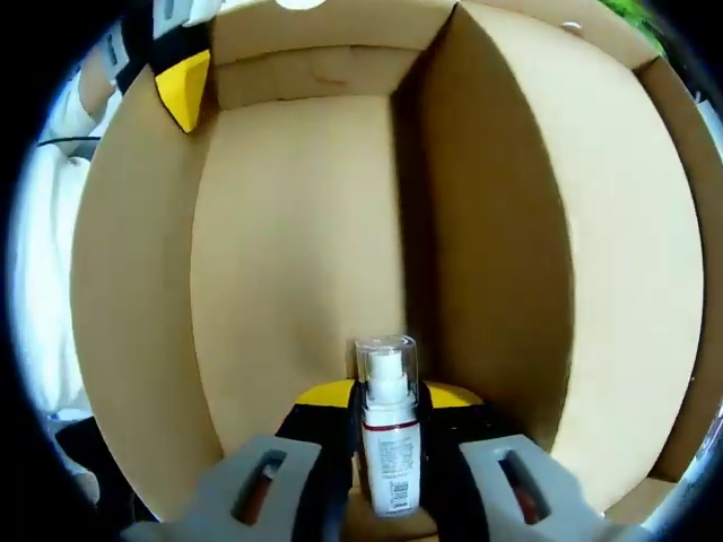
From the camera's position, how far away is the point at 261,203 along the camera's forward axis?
11.6 cm

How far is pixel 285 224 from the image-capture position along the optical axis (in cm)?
11.8

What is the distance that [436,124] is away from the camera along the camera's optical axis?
0.108m

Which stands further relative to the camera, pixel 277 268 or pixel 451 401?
pixel 277 268

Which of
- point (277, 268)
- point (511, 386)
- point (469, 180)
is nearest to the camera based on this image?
point (511, 386)

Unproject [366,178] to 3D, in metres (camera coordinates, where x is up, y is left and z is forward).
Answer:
(0.054, 0.008, 0.126)

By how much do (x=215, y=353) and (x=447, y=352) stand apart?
129 millimetres

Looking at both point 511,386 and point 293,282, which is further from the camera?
point 293,282

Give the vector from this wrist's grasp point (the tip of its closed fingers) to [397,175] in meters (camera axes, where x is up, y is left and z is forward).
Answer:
(0.112, 0.002, 0.001)

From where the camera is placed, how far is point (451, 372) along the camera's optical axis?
0.109 metres

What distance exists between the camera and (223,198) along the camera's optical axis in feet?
0.372

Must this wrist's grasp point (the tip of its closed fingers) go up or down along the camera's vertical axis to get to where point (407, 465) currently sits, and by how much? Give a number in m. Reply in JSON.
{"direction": "down", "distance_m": 0.037}

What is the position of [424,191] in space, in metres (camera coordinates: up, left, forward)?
(0.048, -0.025, 0.129)

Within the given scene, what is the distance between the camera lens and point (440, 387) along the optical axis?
3.75 inches

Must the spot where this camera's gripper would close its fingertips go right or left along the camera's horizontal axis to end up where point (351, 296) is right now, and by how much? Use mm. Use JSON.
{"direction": "left", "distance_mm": 26}

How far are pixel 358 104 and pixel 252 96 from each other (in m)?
0.075

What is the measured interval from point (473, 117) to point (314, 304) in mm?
115

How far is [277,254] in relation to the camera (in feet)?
0.380

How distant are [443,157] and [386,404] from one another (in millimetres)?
121

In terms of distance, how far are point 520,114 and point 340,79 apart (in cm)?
11.6

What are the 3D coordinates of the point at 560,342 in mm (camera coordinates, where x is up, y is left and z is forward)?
(-18, -47, 48)

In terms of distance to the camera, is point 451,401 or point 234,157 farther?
point 234,157

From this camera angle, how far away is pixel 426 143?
0.407ft

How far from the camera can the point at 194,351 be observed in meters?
0.102

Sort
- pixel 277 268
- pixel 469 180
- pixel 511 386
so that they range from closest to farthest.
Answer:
pixel 511 386, pixel 469 180, pixel 277 268

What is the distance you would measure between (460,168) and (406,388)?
101 millimetres

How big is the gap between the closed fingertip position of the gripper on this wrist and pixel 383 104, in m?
0.171
